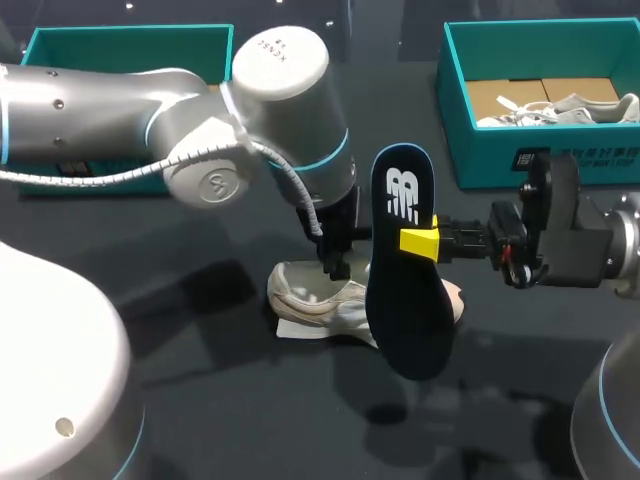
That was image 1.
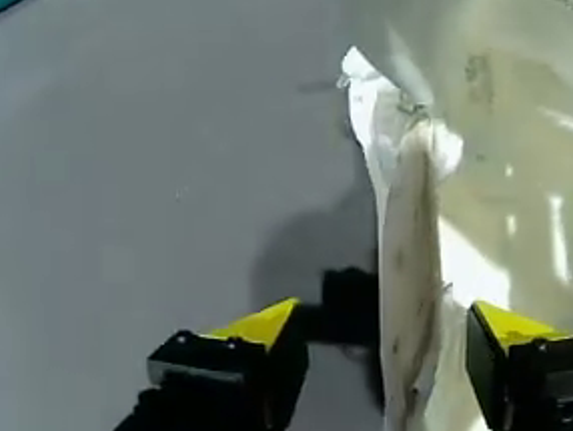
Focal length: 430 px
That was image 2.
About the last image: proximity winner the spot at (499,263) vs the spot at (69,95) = The spot at (499,263)
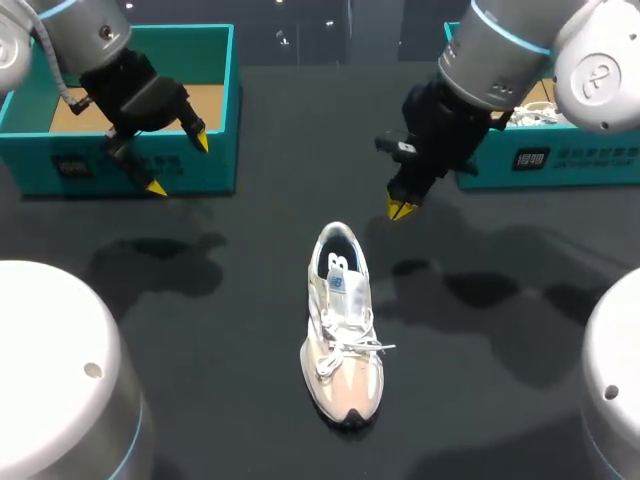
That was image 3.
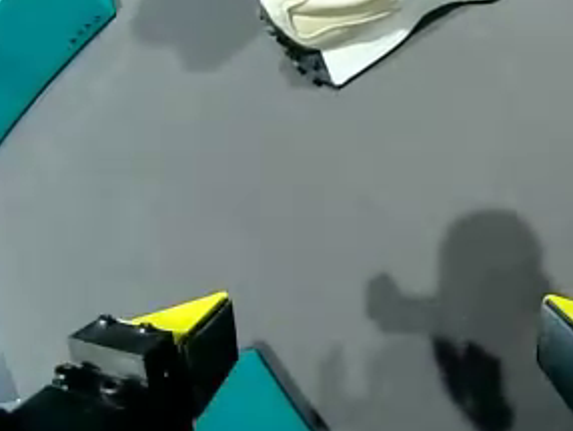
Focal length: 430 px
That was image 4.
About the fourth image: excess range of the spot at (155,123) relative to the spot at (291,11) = 13.4 cm
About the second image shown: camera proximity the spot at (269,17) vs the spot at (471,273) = The spot at (471,273)
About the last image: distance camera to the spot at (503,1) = 28.6 cm
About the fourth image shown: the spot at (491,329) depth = 26.0 cm
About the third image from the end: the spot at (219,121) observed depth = 20.0 cm
